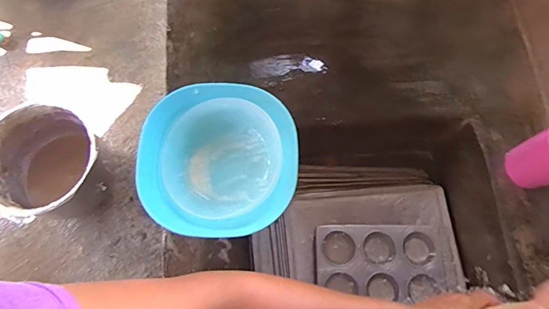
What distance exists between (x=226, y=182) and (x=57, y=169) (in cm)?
83.7

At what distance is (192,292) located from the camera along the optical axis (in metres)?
0.328

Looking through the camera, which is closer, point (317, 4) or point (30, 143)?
point (317, 4)

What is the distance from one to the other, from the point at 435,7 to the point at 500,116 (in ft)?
0.809

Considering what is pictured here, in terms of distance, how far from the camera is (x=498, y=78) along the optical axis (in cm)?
70.3

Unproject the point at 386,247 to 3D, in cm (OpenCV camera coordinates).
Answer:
(21.3, 17.7, 73.1)

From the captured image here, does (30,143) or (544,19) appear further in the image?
(30,143)

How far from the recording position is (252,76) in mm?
696

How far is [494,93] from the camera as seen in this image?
694 millimetres

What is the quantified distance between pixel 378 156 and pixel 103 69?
1119 mm

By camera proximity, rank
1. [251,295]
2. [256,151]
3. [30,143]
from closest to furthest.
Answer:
[251,295] < [256,151] < [30,143]

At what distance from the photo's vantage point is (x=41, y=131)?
3.774 ft

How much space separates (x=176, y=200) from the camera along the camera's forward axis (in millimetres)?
579

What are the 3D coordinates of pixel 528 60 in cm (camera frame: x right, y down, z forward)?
(47.3, -17.4, 71.3)

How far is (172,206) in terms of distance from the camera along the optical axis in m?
0.566

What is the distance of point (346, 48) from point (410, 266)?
0.426 meters

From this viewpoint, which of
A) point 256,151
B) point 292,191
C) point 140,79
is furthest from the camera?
point 140,79

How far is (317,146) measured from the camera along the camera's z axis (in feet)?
2.519

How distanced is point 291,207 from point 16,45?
1309 mm

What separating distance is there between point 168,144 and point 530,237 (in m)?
0.602

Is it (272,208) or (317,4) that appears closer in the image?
(272,208)

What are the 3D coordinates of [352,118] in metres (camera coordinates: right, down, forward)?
(0.137, -0.064, 0.677)

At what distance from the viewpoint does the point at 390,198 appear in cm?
77.6
